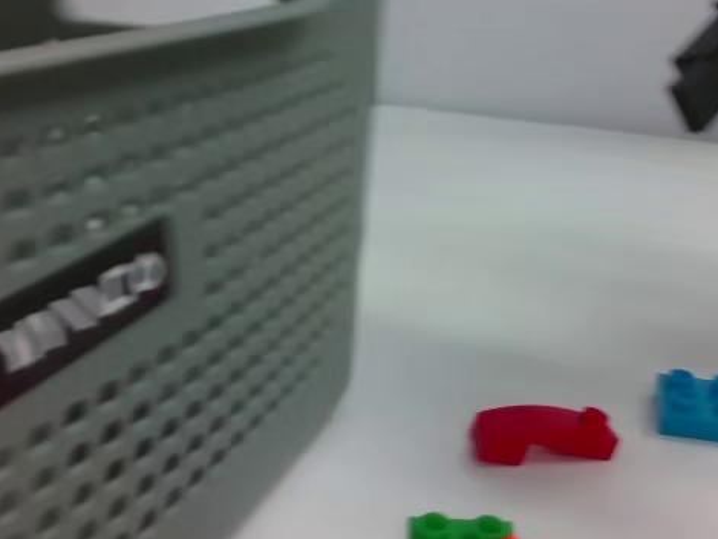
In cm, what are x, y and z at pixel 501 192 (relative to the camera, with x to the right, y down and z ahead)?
(9.5, -5.2, 62.5)

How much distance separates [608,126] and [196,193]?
0.649 meters

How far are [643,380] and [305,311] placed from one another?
0.166 metres

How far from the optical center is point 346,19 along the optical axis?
0.934 ft

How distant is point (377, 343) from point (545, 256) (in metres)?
0.147

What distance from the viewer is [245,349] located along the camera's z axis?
26.4 centimetres

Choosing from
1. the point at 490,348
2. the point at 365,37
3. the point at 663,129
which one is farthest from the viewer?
the point at 663,129

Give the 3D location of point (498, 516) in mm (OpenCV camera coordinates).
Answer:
(44, 79, 305)

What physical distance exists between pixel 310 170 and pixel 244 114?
0.046 meters

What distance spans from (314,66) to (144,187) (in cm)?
8.4

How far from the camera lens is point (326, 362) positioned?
0.325 metres

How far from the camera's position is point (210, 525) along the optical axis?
265 millimetres

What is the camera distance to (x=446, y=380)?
0.386 meters

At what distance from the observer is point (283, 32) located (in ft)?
0.817

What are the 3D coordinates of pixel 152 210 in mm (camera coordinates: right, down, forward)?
(-47, -14, 212)

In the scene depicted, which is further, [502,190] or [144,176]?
[502,190]

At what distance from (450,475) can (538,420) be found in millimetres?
37

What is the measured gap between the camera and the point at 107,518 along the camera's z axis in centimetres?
21.9

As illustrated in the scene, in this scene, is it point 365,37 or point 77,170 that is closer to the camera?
point 77,170

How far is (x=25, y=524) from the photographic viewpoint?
0.641 feet

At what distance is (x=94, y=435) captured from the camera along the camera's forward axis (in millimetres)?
209

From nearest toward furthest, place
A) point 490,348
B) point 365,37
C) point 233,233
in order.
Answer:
point 233,233 → point 365,37 → point 490,348

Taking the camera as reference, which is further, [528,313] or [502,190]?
[502,190]
